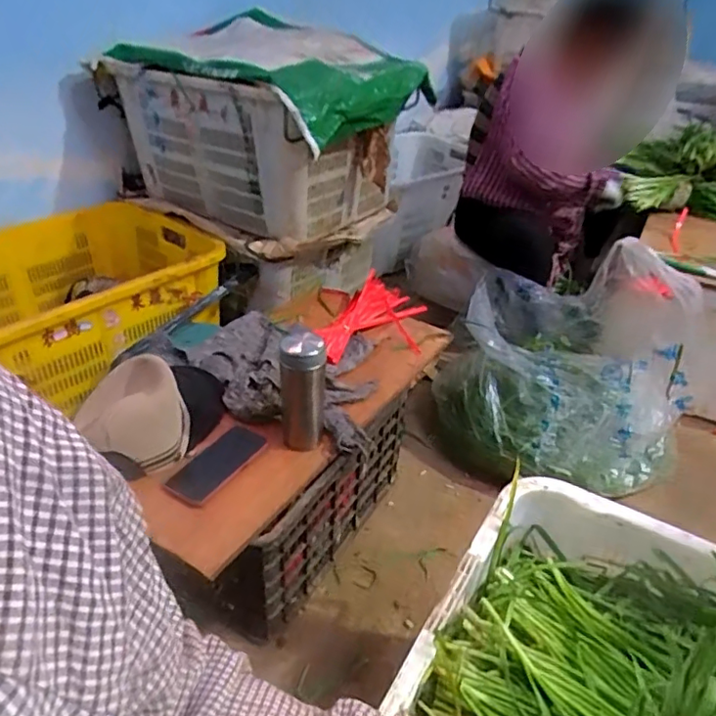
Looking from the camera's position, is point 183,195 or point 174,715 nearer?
point 174,715

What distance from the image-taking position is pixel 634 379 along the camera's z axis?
128.0 cm

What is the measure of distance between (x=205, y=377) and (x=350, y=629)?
0.525 meters

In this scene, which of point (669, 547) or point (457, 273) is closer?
point (669, 547)

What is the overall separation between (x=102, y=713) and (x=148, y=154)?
158.4 cm

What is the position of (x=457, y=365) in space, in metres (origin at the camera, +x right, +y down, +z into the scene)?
(0.278, 0.021, 1.599)

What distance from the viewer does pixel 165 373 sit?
905 mm

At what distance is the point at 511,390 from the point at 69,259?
4.089 feet

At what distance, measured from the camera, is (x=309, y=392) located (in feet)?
2.820

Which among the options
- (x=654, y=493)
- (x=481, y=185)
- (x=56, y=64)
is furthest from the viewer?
(x=481, y=185)

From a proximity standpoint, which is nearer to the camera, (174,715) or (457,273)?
(174,715)

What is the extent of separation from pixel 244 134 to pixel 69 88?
590mm

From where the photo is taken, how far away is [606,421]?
126.2cm

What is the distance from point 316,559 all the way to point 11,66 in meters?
1.485

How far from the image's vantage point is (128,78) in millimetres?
1407

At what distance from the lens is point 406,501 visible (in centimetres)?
127.8

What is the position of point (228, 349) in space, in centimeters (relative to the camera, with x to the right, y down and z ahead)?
(-26.5, -1.7, 116.8)

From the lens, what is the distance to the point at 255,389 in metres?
1.018

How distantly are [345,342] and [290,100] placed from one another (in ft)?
1.608

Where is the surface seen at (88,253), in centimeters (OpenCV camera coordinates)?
(-76.5, -29.6, 162.3)

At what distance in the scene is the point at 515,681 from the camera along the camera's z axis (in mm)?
572

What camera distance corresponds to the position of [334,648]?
0.995 meters

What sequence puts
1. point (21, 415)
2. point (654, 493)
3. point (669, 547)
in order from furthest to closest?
1. point (654, 493)
2. point (669, 547)
3. point (21, 415)
